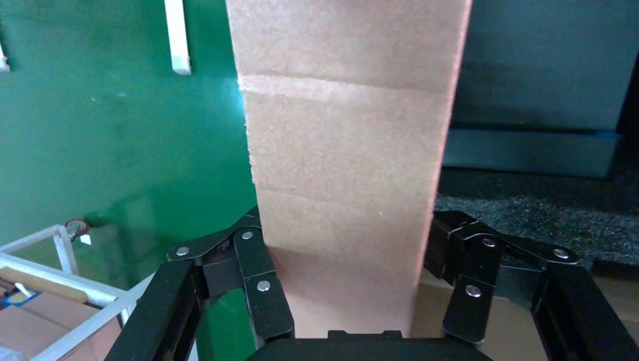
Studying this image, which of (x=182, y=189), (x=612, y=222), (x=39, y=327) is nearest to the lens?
(x=612, y=222)

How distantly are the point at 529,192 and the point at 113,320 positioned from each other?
3.851 feet

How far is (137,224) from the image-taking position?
166.8 centimetres

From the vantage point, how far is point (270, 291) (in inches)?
3.72

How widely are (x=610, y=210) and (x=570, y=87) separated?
119 millimetres

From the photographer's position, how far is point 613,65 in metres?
0.279

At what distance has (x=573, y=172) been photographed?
0.300 metres

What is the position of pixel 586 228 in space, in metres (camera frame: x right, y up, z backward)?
(0.205, -0.034, -0.250)

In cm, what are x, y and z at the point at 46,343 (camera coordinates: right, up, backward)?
(-77.0, -44.8, -91.4)

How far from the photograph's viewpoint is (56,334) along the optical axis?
0.942 m

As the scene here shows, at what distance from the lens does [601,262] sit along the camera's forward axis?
266 millimetres

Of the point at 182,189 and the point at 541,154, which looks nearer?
the point at 541,154

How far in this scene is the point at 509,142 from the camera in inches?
12.34

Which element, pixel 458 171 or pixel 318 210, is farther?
pixel 458 171

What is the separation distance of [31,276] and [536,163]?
5.008 ft

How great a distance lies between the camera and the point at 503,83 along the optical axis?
1.021ft

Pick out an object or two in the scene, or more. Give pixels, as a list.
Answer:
- carton [347,150]

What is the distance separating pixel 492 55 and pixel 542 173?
0.121 metres
